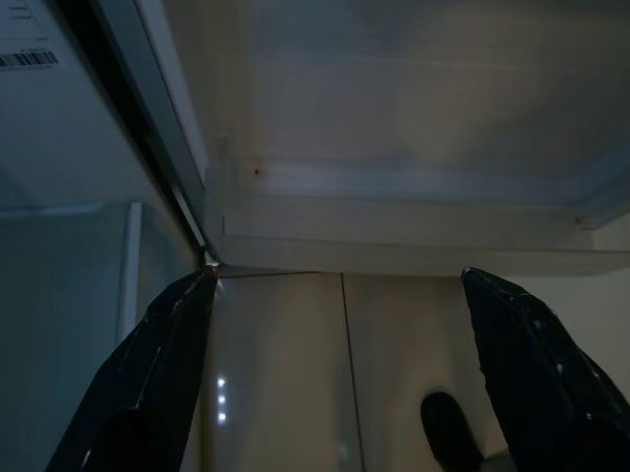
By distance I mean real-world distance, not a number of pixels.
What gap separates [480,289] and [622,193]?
40.5 cm

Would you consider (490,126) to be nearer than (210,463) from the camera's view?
Yes

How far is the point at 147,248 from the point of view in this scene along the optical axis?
434mm

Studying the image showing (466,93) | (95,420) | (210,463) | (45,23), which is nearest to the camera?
(95,420)

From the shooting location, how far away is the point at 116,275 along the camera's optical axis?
40.6 cm

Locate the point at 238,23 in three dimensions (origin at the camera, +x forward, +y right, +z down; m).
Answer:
(0.274, -0.050, -0.139)

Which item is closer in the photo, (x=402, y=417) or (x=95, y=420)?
(x=95, y=420)

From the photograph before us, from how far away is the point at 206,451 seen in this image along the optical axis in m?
0.636

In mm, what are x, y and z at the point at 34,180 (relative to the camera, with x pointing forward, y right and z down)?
(374, -252, -50)

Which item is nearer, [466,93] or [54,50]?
[54,50]

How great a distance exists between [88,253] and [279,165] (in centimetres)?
20.6

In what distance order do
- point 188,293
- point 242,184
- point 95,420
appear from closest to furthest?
point 95,420 → point 188,293 → point 242,184

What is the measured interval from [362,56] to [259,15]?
0.078 m

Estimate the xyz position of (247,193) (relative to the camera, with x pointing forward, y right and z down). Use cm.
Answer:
(41.0, -6.6, -4.2)

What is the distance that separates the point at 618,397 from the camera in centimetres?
6.7

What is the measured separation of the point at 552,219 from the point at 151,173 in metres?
0.412

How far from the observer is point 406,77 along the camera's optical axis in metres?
0.320

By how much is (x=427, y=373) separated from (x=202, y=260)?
0.420 metres

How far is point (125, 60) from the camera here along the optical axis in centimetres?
27.0

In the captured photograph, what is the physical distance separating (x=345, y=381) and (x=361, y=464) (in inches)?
4.81

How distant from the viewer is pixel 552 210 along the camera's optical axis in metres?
0.451

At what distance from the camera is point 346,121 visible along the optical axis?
362 millimetres

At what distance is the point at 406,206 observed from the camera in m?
0.428
